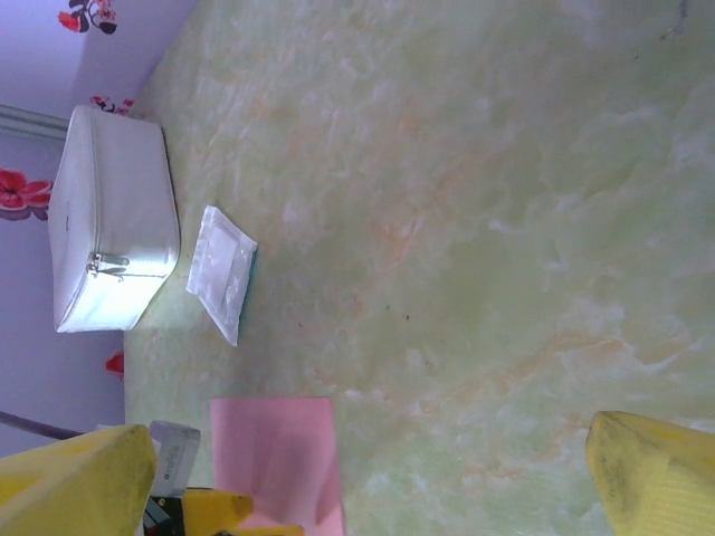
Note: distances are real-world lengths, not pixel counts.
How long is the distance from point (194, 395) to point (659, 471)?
18.44 inches

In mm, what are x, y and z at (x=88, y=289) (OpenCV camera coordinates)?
(-318, 24, 504)

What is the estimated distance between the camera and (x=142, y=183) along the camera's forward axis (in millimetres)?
513

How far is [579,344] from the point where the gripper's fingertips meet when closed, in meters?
0.126

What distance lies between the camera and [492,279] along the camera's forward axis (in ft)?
0.698

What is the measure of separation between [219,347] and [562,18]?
38.0cm

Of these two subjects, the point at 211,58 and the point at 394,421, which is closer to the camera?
the point at 394,421

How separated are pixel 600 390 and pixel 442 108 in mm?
160

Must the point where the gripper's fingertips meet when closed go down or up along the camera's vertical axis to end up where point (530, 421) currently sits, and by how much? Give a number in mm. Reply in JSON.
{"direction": "down", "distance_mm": 33}

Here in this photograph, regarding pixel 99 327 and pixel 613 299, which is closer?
pixel 613 299

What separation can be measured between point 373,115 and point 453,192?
8.5 centimetres

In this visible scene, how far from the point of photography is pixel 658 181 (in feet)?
0.534

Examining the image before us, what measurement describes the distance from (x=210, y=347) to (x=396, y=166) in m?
0.289

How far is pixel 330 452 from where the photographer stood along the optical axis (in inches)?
11.73

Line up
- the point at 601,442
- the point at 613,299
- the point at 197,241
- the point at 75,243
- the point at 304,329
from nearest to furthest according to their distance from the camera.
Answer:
the point at 601,442 → the point at 613,299 → the point at 304,329 → the point at 197,241 → the point at 75,243

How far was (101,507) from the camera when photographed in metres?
0.077

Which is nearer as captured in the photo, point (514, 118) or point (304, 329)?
point (514, 118)

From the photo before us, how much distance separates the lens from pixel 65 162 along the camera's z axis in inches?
22.56

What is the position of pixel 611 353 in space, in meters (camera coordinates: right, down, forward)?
(0.100, 0.034, 0.172)

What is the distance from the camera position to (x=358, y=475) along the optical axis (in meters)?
0.276

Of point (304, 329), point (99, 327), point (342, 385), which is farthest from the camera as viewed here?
point (99, 327)

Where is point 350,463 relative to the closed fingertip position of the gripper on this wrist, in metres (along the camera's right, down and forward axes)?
(-0.009, 0.091, 0.190)

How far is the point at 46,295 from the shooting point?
69.3 centimetres

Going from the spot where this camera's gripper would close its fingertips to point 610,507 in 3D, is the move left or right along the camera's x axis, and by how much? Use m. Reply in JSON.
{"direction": "right", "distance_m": 0.049}

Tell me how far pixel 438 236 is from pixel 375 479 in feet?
0.503

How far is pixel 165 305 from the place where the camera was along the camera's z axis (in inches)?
21.46

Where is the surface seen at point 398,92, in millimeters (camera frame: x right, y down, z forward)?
(23, -108, 264)
